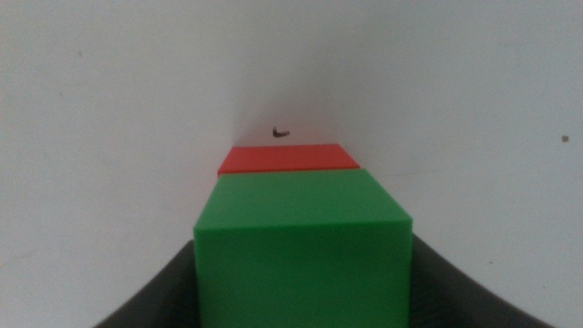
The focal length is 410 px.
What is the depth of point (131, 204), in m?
0.181
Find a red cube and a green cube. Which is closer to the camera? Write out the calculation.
Red cube: pixel (287, 157), depth ~ 15.7 cm
Green cube: pixel (305, 246), depth ~ 9.1 cm
Compare the depths: 9.1 < 15.7
Answer: green cube
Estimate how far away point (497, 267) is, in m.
0.195
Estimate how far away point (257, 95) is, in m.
0.174
